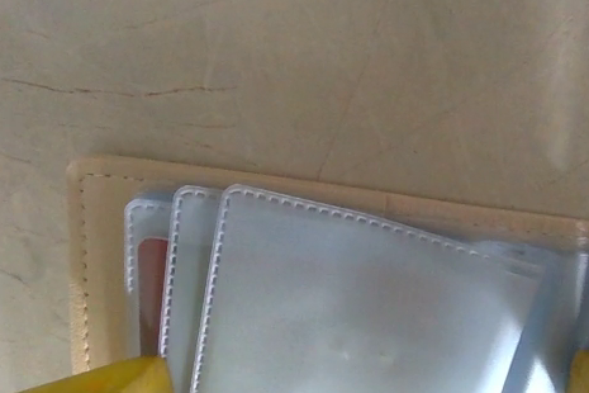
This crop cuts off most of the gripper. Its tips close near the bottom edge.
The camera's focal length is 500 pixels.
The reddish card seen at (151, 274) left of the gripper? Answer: yes
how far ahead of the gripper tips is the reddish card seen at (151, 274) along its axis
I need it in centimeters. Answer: 1.1 centimeters
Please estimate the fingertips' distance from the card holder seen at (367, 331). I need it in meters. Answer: 0.011 meters
